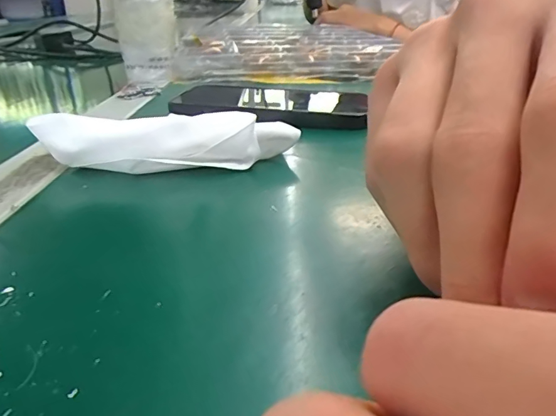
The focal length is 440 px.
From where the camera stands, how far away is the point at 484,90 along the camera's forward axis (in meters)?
0.102

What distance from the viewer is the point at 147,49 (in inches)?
17.61

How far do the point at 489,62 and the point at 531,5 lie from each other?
0.066 ft

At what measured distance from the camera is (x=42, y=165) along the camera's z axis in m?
0.244

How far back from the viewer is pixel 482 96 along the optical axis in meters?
0.102

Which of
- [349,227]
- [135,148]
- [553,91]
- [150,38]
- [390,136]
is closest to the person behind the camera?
[553,91]

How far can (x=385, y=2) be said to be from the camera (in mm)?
1050

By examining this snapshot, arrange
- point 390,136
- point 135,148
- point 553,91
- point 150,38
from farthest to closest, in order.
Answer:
point 150,38, point 135,148, point 390,136, point 553,91

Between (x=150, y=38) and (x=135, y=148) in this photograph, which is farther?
(x=150, y=38)

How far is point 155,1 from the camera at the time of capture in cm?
43.0

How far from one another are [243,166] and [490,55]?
5.81 inches

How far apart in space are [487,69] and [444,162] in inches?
1.05

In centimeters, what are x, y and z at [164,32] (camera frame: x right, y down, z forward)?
(-11.5, -17.7, 44.8)

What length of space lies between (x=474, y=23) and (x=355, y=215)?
0.091 meters

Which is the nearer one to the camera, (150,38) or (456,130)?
(456,130)

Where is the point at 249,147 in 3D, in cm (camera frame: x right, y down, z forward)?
(-1.5, -3.2, 23.6)

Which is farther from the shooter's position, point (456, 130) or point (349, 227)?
point (349, 227)

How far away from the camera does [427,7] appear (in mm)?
946

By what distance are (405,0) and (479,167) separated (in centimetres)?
106.0

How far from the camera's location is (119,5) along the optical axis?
0.431 metres

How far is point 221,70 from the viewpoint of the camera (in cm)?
47.3

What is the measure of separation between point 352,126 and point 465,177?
21.4cm

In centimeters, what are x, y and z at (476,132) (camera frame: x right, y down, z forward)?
(4.4, -1.7, 9.8)
